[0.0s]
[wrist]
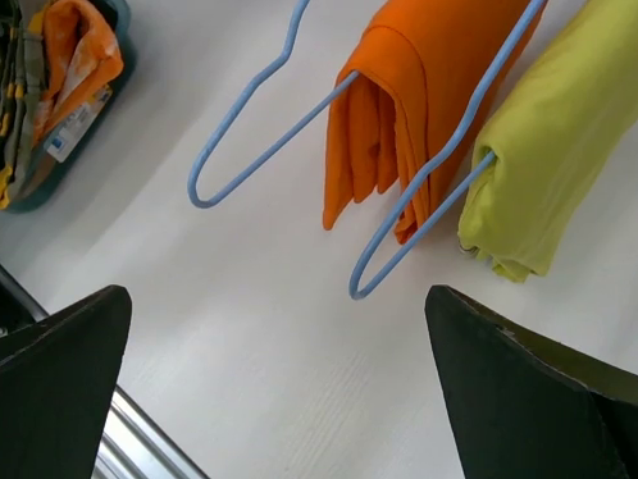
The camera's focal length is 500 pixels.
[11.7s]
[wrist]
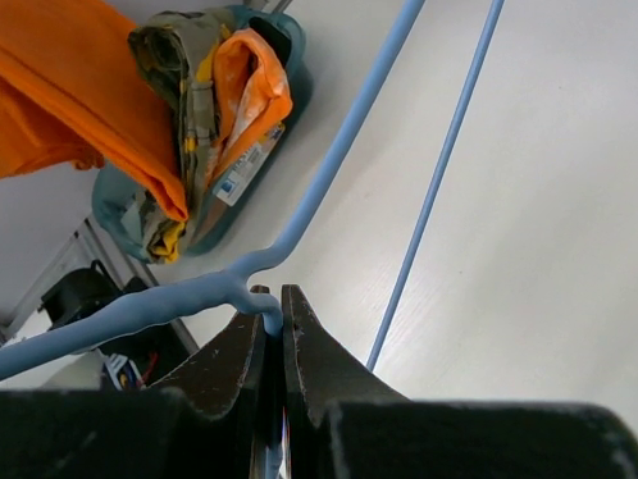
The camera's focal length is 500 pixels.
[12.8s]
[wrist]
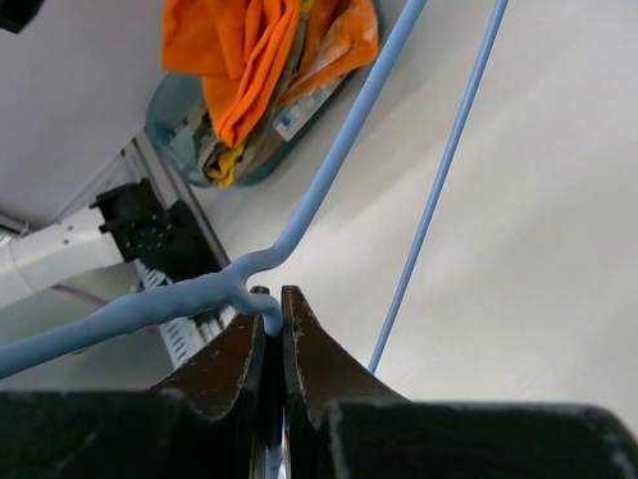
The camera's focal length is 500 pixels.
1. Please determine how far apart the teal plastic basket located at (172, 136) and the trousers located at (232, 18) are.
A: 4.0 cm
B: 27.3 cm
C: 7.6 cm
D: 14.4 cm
B
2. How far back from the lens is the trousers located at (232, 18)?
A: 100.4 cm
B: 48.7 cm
B
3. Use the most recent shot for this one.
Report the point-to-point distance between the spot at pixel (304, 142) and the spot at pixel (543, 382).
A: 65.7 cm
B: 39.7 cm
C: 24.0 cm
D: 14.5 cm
B
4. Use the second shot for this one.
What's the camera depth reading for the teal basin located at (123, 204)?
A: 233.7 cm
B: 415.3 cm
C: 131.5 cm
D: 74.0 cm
D
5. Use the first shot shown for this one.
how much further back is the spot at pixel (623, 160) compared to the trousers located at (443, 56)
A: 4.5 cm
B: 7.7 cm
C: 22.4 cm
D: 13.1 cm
C
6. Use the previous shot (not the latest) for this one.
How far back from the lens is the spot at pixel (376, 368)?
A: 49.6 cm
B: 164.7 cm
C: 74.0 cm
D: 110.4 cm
A
